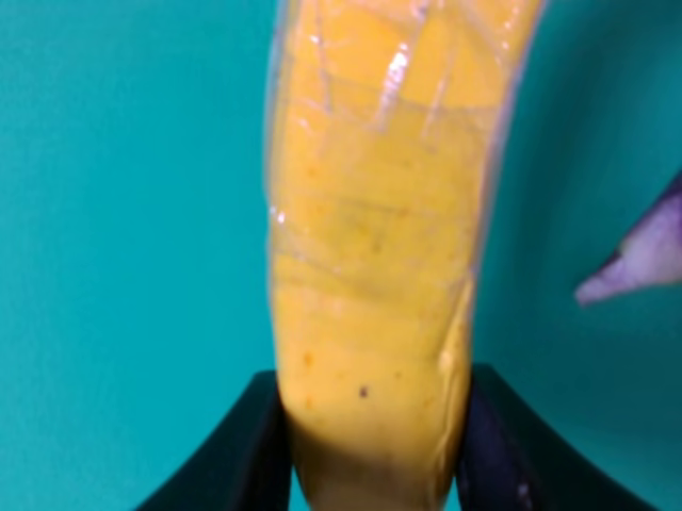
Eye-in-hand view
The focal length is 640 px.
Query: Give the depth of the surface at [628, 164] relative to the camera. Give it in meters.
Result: 0.217 m
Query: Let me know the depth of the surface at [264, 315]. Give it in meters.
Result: 0.238 m
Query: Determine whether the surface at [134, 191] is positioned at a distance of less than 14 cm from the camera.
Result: No
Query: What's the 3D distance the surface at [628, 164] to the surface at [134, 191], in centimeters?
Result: 16.9 cm
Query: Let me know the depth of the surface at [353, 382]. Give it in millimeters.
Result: 108 mm
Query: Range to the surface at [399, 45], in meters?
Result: 0.095 m
